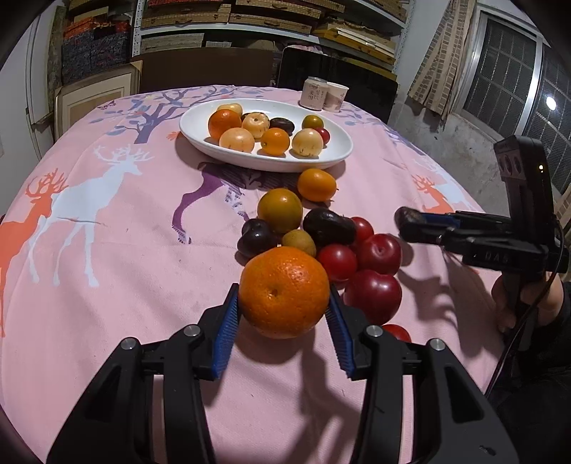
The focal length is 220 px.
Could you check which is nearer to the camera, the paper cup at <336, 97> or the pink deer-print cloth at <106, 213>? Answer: pink deer-print cloth
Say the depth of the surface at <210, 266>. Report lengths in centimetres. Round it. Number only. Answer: 15
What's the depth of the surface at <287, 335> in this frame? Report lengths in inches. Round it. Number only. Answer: 4
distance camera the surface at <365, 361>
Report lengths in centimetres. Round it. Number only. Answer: 6
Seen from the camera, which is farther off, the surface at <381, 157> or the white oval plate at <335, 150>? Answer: surface at <381, 157>
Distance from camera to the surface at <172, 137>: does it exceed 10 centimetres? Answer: yes
